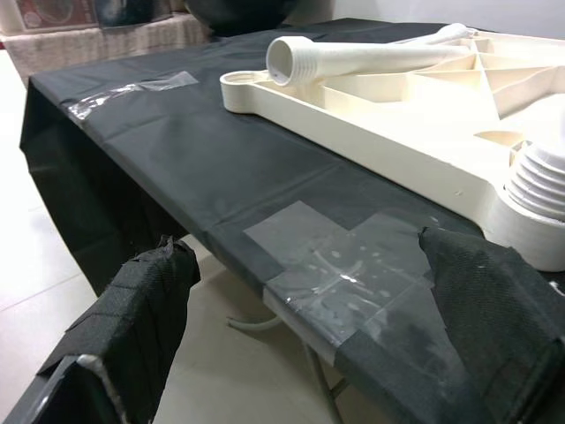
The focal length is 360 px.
How far away from the viewer does the spot at pixel (550,81) sit? No need to be exact.
0.43 meters

What's the range from the camera to the spot at pixel (449,29)? No need to be exact.
0.61 meters

Straight-line distance, the spot at pixel (449,29) to the spot at pixel (464,313)? No need to be exact.
0.67 meters

Which is the far one, the spot at pixel (464,313) or the spot at pixel (433,399)?
the spot at pixel (433,399)

Is the spot at pixel (143,48) or the spot at pixel (215,250) the nearer one?
the spot at pixel (215,250)

